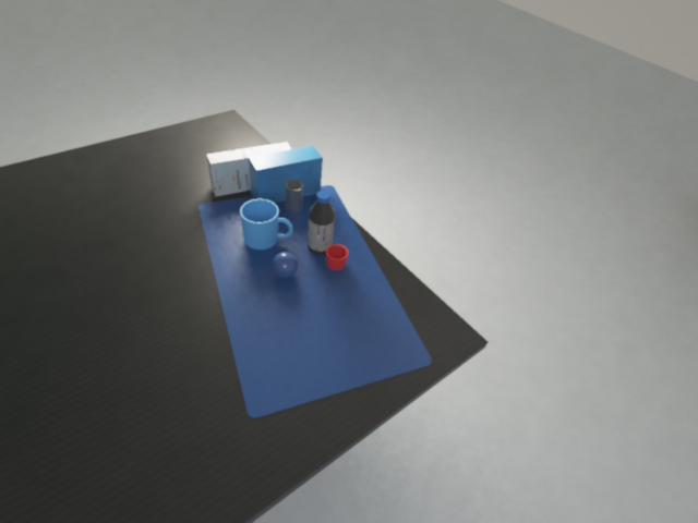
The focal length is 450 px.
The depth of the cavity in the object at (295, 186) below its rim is 68 mm.
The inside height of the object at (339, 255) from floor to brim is 33 mm.
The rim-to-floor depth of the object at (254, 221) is 82 mm.
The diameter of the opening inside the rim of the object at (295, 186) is 45 mm.
